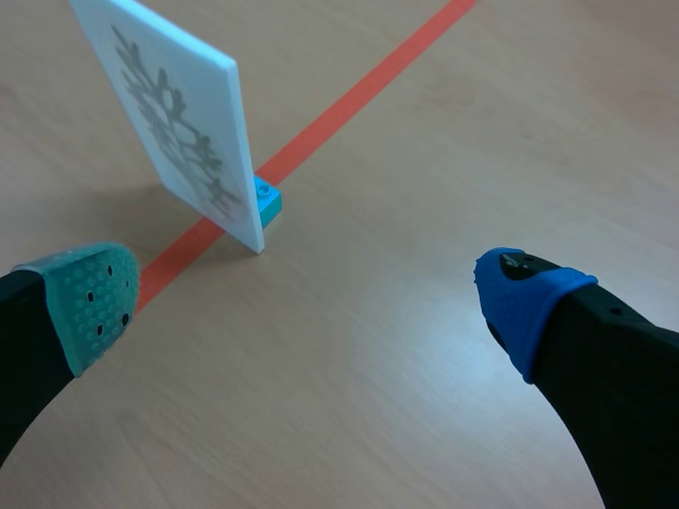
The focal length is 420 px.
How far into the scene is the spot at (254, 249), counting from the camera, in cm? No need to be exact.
28

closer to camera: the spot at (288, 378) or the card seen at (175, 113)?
card seen at (175, 113)

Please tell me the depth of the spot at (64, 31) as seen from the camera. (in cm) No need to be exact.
36

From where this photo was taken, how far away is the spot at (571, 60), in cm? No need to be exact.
37

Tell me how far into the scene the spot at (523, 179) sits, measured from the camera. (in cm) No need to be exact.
32

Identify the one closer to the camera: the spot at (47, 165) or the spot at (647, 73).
spot at (47, 165)

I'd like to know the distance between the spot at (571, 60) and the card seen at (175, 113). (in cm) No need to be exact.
35

